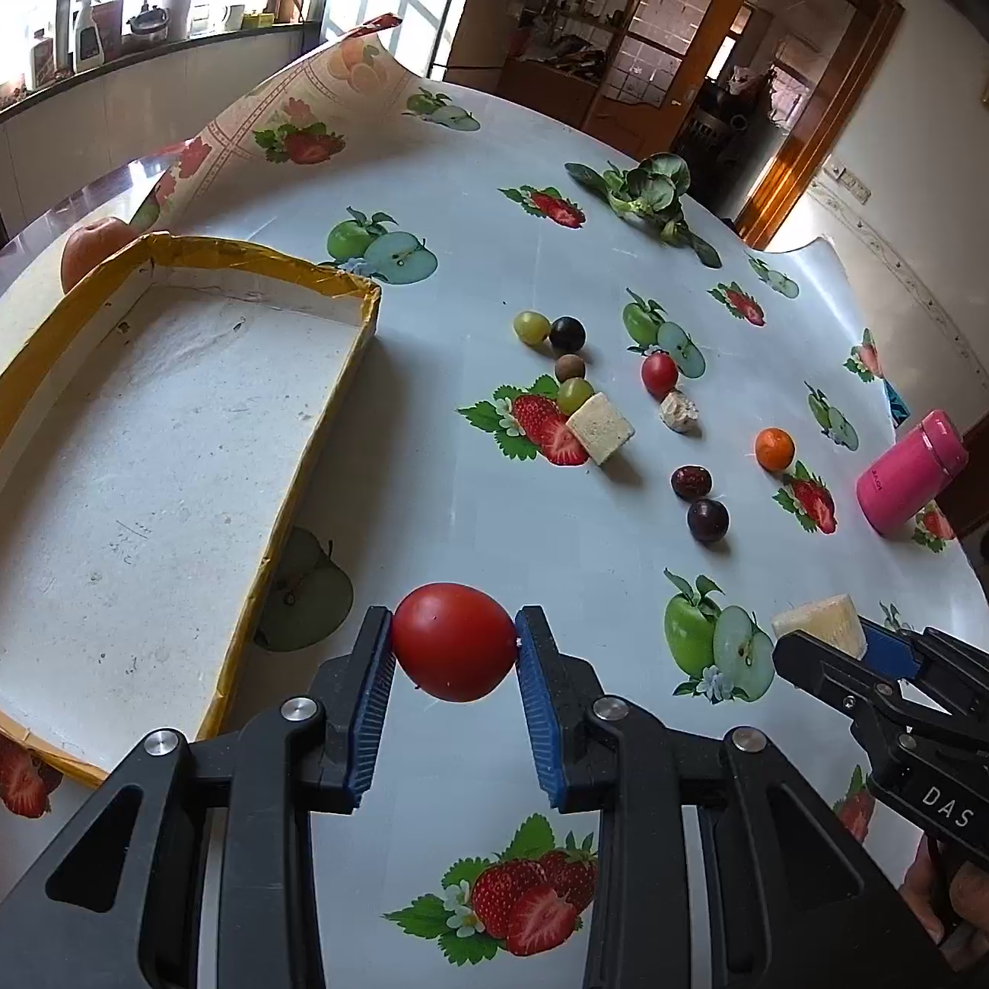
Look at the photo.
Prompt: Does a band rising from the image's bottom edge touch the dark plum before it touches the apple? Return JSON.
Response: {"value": "yes"}

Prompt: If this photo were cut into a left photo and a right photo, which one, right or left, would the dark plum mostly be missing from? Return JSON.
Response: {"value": "left"}

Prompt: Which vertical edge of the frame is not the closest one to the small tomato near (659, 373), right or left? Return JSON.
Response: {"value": "left"}

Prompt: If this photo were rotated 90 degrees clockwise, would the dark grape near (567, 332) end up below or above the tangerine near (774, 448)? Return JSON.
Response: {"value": "above"}

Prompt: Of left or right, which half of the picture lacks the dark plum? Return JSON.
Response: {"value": "left"}

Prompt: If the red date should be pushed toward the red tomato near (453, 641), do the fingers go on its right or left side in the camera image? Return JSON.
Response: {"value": "right"}

